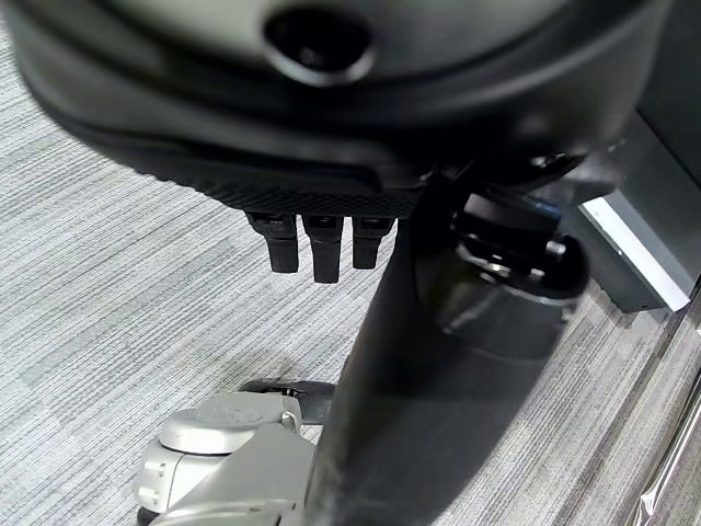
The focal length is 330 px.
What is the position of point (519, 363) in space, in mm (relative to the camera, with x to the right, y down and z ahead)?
(32, 18, 69)

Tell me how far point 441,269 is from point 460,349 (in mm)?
18

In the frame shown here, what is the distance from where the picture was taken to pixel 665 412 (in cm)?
78.7

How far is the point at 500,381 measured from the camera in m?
0.071

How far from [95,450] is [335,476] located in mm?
599

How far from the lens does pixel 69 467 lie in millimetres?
484

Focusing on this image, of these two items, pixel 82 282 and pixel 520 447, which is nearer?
pixel 82 282

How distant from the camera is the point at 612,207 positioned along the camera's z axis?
0.650 metres

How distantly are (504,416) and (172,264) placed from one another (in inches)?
24.48

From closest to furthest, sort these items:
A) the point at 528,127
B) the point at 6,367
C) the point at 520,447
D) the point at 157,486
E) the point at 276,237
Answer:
the point at 528,127, the point at 276,237, the point at 157,486, the point at 6,367, the point at 520,447

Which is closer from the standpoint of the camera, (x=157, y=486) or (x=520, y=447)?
(x=157, y=486)

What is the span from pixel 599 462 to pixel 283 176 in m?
0.925

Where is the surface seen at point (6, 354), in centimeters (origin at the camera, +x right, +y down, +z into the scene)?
(-54.1, 11.8, 49.0)

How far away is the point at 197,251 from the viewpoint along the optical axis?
59.0cm

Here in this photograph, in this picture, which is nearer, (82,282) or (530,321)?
(530,321)

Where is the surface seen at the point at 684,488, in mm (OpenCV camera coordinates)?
(743, 497, 759)

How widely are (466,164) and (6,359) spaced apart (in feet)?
2.355

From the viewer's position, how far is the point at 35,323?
509 millimetres

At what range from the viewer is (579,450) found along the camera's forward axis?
0.702 m

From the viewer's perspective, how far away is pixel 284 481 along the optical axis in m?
0.202

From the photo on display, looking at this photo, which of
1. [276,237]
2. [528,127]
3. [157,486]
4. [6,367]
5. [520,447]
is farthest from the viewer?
[520,447]

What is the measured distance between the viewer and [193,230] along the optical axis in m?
0.595

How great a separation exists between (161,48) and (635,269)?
2.667 feet
